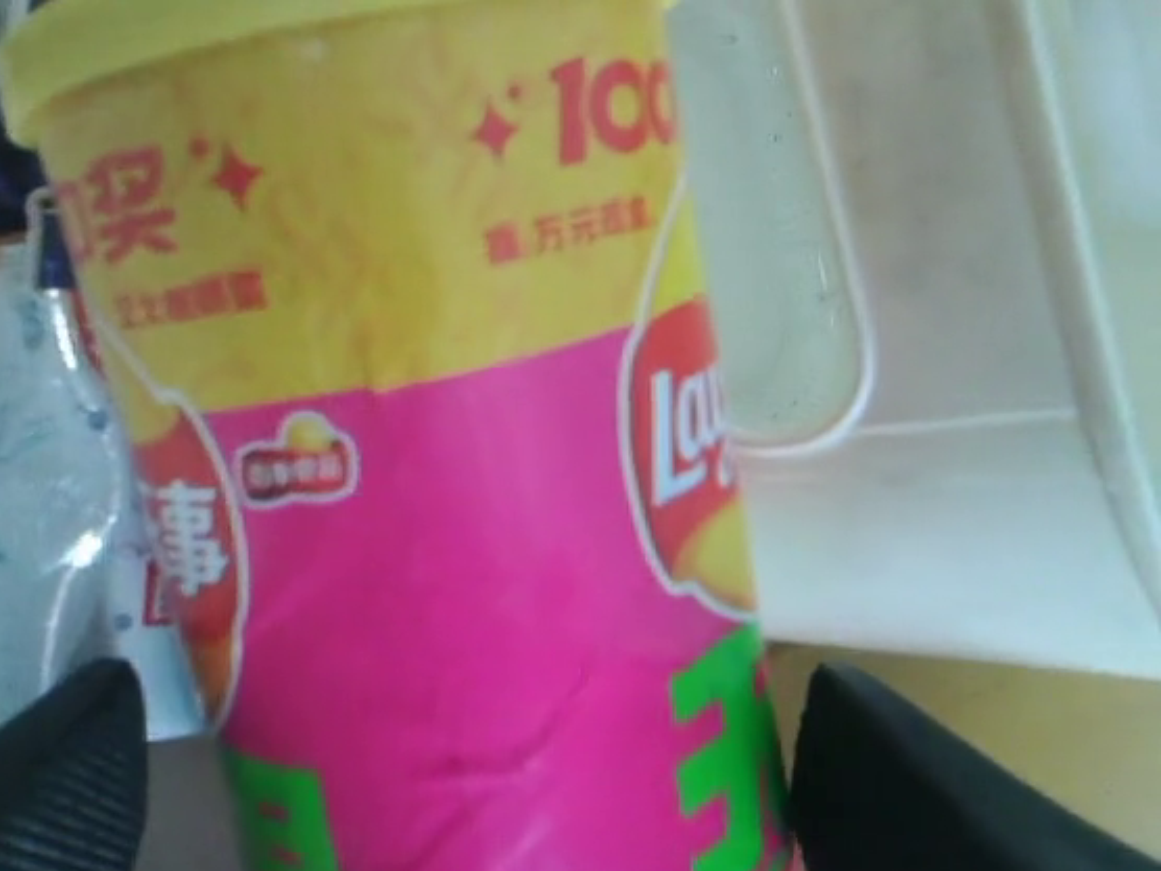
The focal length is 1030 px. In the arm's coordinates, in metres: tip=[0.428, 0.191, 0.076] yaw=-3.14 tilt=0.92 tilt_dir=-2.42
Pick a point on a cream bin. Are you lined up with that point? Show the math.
Cream bin: at (932, 420)
Going straight down, the gripper lands at: (484, 731)
Gap right in the image ≈ 0.030 m
Gap up in the image ≈ 0.036 m
Image right, in the arm's axes = (cos(yaw), sin(yaw)) = (cos(-3.14), sin(-3.14)) = (-1.000, -0.002)
Image up, in the arm's axes = (-sin(yaw), cos(yaw)) = (0.002, -1.000)
Move = gap right × image right + gap up × image up = 0.030 × (-1.000, -0.002) + 0.036 × (0.002, -1.000) = (-0.030, -0.036) m
New position = tip + move = (0.428, 0.191) + (-0.030, -0.036) = (0.398, 0.155) m
Length of the move = √((-0.030)² + (-0.036)²) = 0.047 m
Lined up (within 0.02 m)? 0.047 ≥ 0.02, so no
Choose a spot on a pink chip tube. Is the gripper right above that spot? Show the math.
Pink chip tube: at (452, 625)
Going straight down, the gripper lands at: (484, 731)
Gap right in the image ≈ -0.023 m
Gap up in the image ≈ 0.011 m
Image right, in the arm's axes = (cos(yaw), sin(yaw)) = (cos(-3.14), sin(-3.14)) = (-1.000, -0.002)
Image up, in the arm's axes = (-sin(yaw), cos(yaw)) = (0.002, -1.000)
Move = gap right × image right + gap up × image up = -0.023 × (-1.000, -0.002) + 0.011 × (0.002, -1.000) = (0.023, -0.011) m
New position = tip + move = (0.428, 0.191) + (0.023, -0.011) = (0.451, 0.180) m
Length of the move = √(0.023² + (-0.011)²) = 0.025 m
Lined up (within 0.02 m)? 0.025 ≥ 0.02, so no
